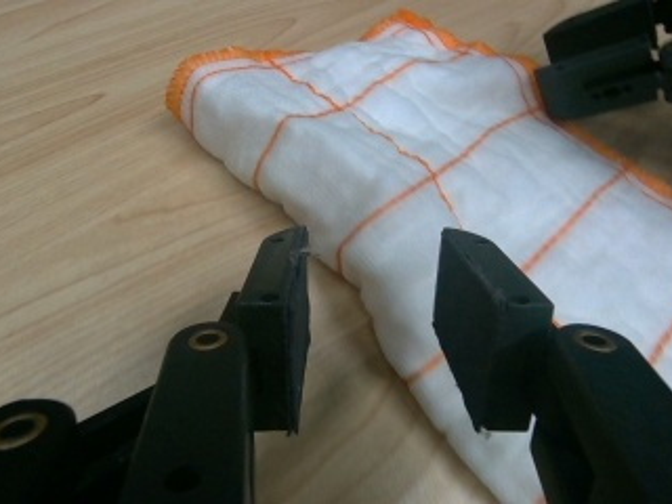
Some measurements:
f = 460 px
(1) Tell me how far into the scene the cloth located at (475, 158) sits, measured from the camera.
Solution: 17.0 cm
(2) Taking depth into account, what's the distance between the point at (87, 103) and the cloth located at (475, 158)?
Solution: 14.9 cm
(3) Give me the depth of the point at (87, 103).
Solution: 17.3 cm
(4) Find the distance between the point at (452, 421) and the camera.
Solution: 12.0 cm
